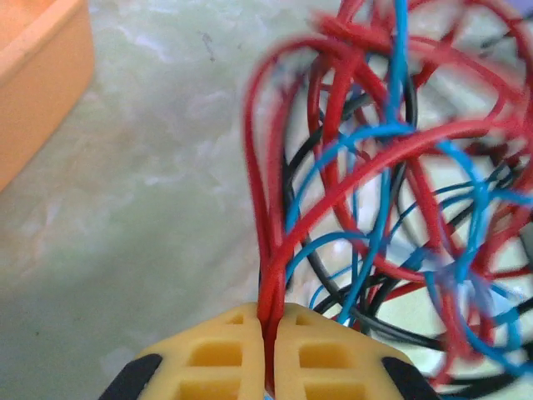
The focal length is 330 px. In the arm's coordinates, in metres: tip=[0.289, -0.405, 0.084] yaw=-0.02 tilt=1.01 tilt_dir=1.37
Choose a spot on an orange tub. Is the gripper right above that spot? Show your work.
Orange tub: at (47, 56)
Where the gripper would land: (270, 302)
Offset right in the picture ~ -0.087 m
Offset up in the picture ~ 0.088 m
Picture right, in the arm's axes = (cos(yaw), sin(yaw)) = (cos(-0.02), sin(-0.02)) = (1.000, -0.020)
Picture up, in the arm's axes = (-sin(yaw), cos(yaw)) = (0.020, 1.000)
Move = offset right * picture right + offset up * picture up = -0.087 * (1.000, -0.020) + 0.088 * (0.020, 1.000) = (-0.085, 0.090) m
New position = tip + move = (0.289, -0.405) + (-0.085, 0.090) = (0.204, -0.315) m
Distance to move = sqrt((-0.085)**2 + 0.090**2) = 0.124 m
Lined up (within 0.02 m)? 0.124 >= 0.02, so no
